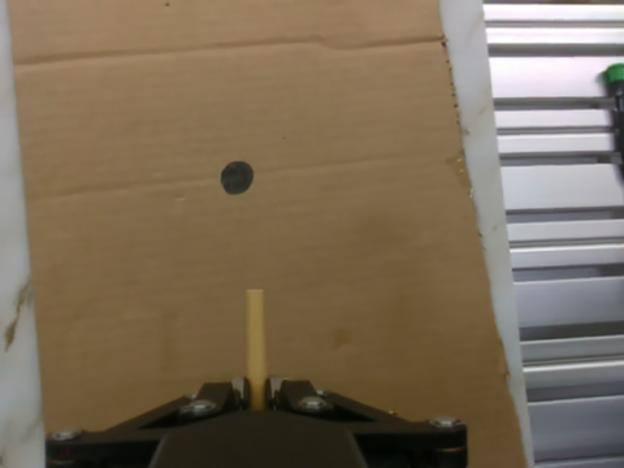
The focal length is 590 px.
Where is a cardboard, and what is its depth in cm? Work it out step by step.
Pixel: (172, 89)
Edges: (30, 234), (477, 234)
Span in pixels = 477 - 30 = 447 px
Physical span ≈ 28.9 cm
Depth = focal length * physical span / span in pixels = 590 * 28.9 / 447 = 38.1 cm
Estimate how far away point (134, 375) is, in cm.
35.8
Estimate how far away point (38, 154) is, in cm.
37.2
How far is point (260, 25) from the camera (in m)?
0.394
